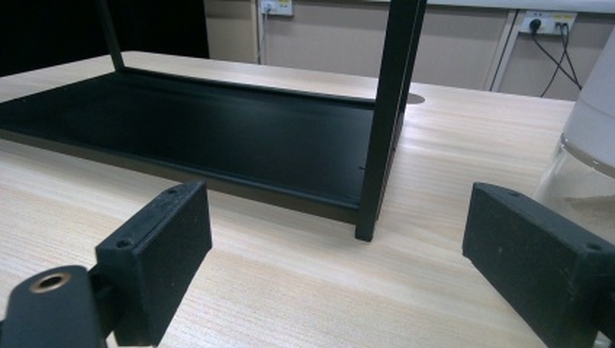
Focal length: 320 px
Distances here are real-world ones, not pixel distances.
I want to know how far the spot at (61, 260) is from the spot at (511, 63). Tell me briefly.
I get 67.3 in.
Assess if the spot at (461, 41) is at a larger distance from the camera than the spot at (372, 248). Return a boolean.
true
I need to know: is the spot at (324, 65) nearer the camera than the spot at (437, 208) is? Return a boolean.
false
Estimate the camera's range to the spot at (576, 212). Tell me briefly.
Estimated at 5.1 in.
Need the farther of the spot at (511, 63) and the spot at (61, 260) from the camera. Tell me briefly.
I think the spot at (511, 63).
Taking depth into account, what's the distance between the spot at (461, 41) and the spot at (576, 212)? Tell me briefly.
About 60.6 in.
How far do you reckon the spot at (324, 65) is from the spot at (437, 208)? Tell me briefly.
Roughly 60.1 in.
